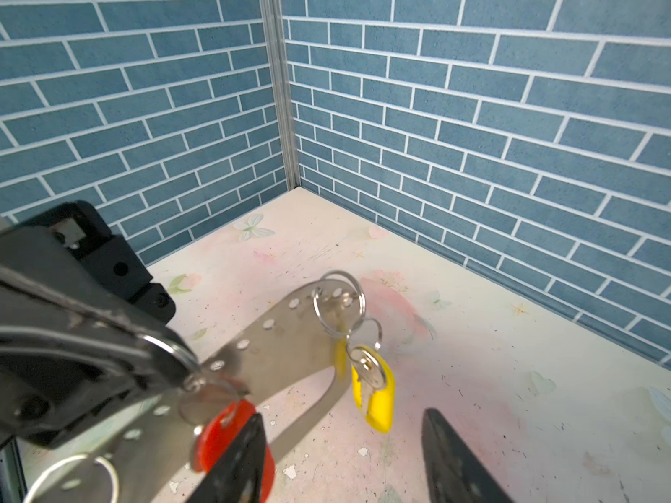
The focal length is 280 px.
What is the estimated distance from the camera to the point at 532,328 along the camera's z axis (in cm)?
49.2

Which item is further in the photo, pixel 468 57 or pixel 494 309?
pixel 494 309

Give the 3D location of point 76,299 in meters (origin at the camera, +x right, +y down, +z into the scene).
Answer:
(-0.073, 0.013, 0.081)

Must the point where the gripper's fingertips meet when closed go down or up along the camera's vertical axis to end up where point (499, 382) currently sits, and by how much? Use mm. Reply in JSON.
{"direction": "down", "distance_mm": 134}

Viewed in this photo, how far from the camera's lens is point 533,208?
19.33 inches

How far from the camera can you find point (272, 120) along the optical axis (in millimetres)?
792

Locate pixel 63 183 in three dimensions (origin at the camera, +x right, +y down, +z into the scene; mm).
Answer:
(-484, -112, 521)

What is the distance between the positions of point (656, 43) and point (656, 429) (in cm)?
46.1

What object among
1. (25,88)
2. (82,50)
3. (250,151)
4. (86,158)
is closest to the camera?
(25,88)

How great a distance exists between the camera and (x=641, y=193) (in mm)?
391

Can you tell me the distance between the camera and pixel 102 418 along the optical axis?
0.284 feet

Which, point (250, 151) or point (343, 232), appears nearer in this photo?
point (343, 232)

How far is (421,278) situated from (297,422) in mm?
350

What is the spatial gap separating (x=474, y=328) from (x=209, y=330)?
47.0cm

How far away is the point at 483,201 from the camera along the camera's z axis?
21.43 inches

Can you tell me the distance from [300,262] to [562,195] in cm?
48.9

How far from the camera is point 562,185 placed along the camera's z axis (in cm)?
44.8

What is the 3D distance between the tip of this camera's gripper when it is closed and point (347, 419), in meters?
0.34

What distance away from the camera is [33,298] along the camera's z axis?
82 mm

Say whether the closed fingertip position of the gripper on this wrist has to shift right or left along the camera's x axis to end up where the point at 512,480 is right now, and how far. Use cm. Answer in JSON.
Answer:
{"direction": "right", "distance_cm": 21.7}

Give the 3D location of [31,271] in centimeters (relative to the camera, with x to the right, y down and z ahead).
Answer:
(-9.0, 0.6, 8.6)

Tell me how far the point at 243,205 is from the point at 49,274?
0.77 m

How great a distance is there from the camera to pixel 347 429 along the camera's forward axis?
0.38 m

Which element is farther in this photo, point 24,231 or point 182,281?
point 182,281

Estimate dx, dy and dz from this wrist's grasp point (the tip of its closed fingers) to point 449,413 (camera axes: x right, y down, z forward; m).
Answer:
(0.162, 0.162, 0.301)

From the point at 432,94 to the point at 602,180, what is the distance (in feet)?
0.96

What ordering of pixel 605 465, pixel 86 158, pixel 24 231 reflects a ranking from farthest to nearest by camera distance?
pixel 86 158 > pixel 605 465 > pixel 24 231
